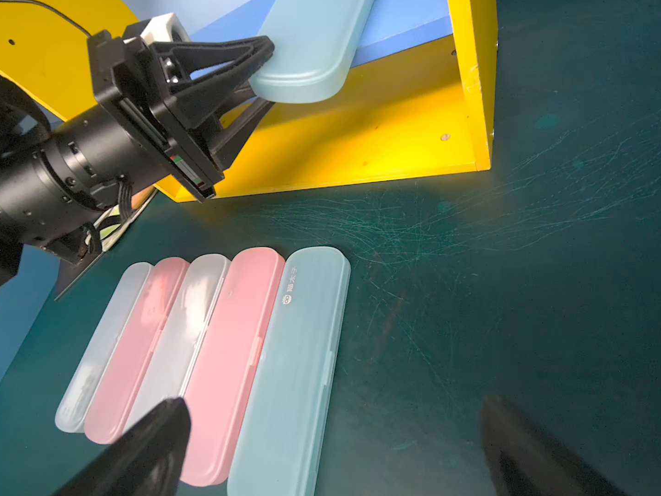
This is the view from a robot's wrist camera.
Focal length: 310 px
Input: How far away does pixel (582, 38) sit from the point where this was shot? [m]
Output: 0.312 m
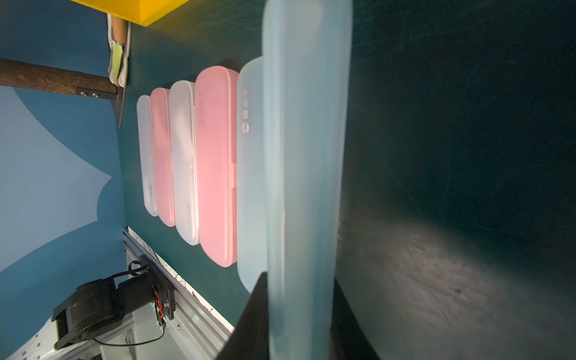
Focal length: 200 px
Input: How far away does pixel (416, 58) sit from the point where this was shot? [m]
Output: 0.117 m
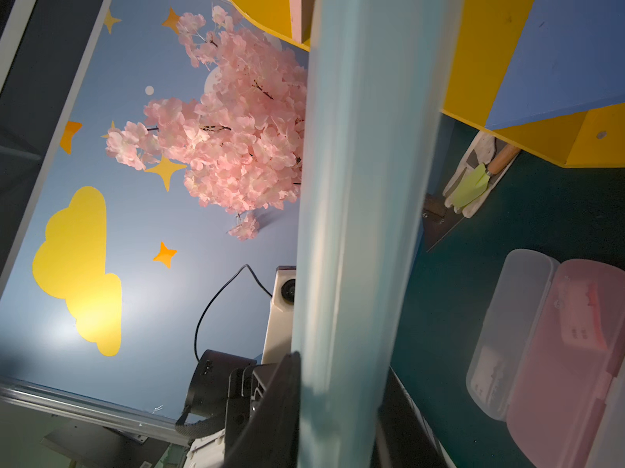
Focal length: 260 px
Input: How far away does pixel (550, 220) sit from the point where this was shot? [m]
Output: 0.354 m
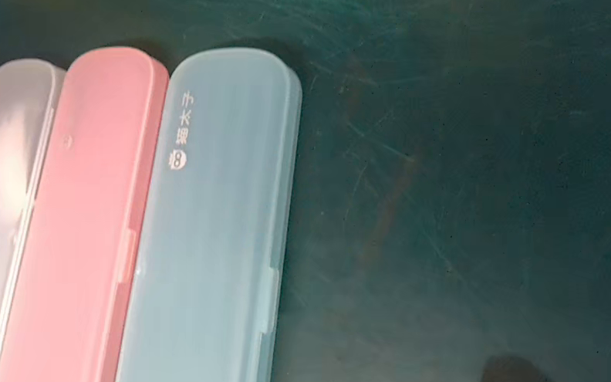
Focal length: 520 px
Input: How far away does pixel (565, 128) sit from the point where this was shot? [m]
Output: 0.216 m
